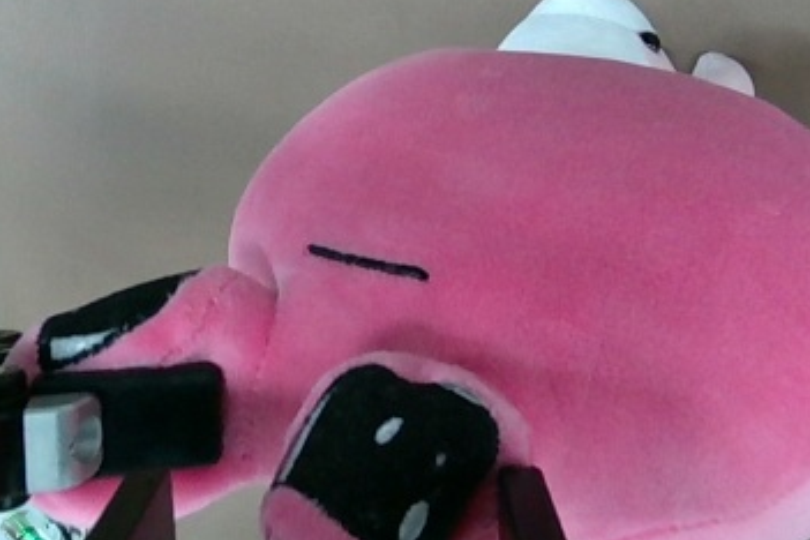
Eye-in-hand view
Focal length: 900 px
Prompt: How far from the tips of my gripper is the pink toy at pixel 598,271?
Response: ~7.8 cm

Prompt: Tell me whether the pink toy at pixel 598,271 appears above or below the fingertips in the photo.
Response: above

